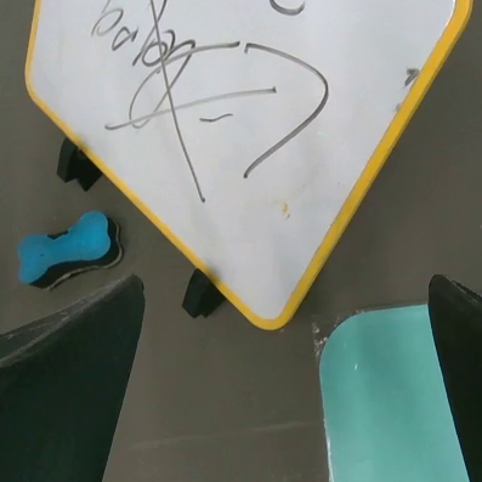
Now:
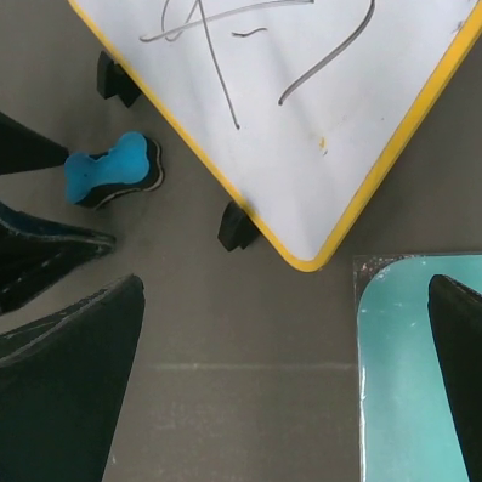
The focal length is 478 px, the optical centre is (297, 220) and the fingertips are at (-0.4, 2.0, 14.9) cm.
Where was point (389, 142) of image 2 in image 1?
[345, 203]
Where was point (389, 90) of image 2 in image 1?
[342, 160]
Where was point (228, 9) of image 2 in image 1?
[197, 99]
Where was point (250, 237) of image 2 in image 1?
[214, 304]
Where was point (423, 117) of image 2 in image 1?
[373, 178]
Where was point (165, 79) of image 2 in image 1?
[130, 161]
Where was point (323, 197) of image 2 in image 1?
[286, 256]
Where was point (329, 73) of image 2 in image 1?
[290, 149]
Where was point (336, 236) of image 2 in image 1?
[299, 292]
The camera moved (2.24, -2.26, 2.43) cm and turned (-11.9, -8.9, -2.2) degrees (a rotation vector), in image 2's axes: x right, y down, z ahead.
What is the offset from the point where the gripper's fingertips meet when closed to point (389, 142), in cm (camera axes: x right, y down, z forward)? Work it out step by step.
Same point in image 1: (345, 203)
Lens distortion: small
Without the rotation = (345, 203) rotated by (11.9, 8.9, 2.2) degrees = (427, 103)
Shift in y = 103 - 142 = -39 px
Pixels from centre = 103 - 220 = -117 px
Depth = (focal length * move down - pixels from centre * move ahead) / shift = (478 * (-2.26) - (-117) * 2.43) / (-39) = (-1080.28 - (-284.31)) / (-39) = -795.97 / (-39) = 20.4 cm
Right of the camera = (x - centre x) * depth / focal length = (389 - 297) * 20.4 / 478 = 3.9 cm
Down from the camera = (y - centre y) * depth / focal length = (142 - 220) * 20.4 / 478 = -3.3 cm
From the fingertips = (right, down, depth) - fingertips = (3.9, -3.3, 20.4) - (-0.4, 2.0, 14.9) = (4.3, -5.3, 5.5) cm
Between the fingers? no
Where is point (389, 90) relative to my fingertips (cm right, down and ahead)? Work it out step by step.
Same point in image 1: (342, 160)
Lens distortion: small
Without the rotation = (342, 160) rotated by (11.9, 8.9, 2.2) degrees = (428, 55)
Shift in x = 428 - 389 = 39 px
Pixels from centre = 428 - 297 = 131 px
Depth = (focal length * move right - pixels from centre * move ahead) / shift = (478 * 2.24 - 131 * 2.43) / 39 = (1070.72 - 318.33) / 39 = 752.39 / 39 = 19.3 cm
Right of the camera = (x - centre x) * depth / focal length = (389 - 297) * 19.3 / 478 = 3.7 cm
Down from the camera = (y - centre y) * depth / focal length = (90 - 220) * 19.3 / 478 = -5.2 cm
From the fingertips = (right, down, depth) - fingertips = (3.7, -5.2, 19.3) - (-0.4, 2.0, 14.9) = (4.1, -7.2, 4.4) cm
Between the fingers? no
